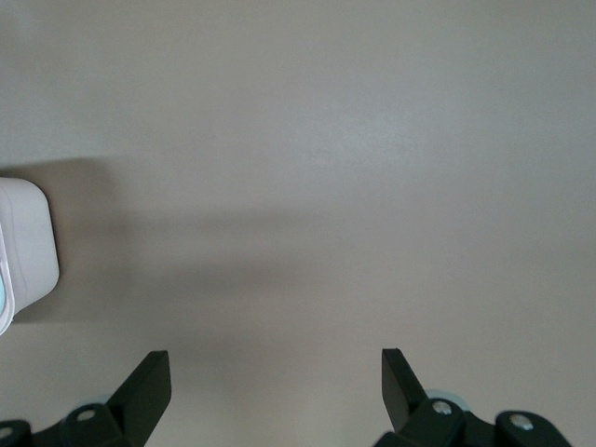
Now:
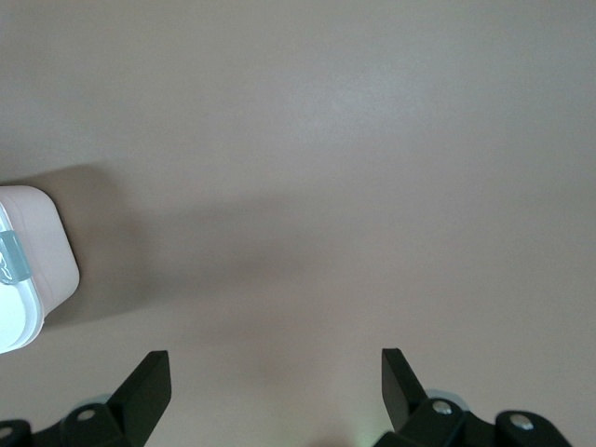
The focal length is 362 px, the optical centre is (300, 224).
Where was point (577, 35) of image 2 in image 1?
[578, 116]
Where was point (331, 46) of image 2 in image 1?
[344, 88]
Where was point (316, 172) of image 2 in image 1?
[311, 207]
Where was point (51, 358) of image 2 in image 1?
[13, 353]
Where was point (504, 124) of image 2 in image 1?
[500, 188]
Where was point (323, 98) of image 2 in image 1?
[329, 136]
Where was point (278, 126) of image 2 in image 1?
[281, 156]
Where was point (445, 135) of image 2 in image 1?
[442, 190]
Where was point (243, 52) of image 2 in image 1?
[258, 81]
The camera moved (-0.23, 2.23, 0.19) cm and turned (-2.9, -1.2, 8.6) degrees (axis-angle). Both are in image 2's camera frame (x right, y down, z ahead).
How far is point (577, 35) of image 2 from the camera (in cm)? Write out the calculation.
In image 1: (578, 116)
Lens distortion: small
Corrected for the turn = (578, 116) rotated by (2.9, 1.2, -8.6) degrees = (574, 51)
Parallax in y = 51 - 35 = 16 px
Pixels from centre = 51 - 224 = -173 px
Depth = (focal length * move down - pixels from centre * move ahead) / parallax = (362 * 2.23 - (-173) * 0.19) / 16 = (807.26 - (-32.87)) / 16 = 840.13 / 16 = 52.5 cm
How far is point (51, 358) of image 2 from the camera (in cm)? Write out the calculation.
In image 1: (13, 353)
Lens distortion: small
Corrected for the turn = (13, 353) rotated by (2.9, 1.2, -8.6) degrees = (51, 370)
Parallax in y = 370 - 358 = 12 px
Pixels from centre = 370 - 224 = 146 px
Depth = (focal length * move down - pixels from centre * move ahead) / parallax = (362 * 2.23 - 146 * 0.19) / 12 = (807.26 - 27.74) / 12 = 779.52 / 12 = 65.0 cm
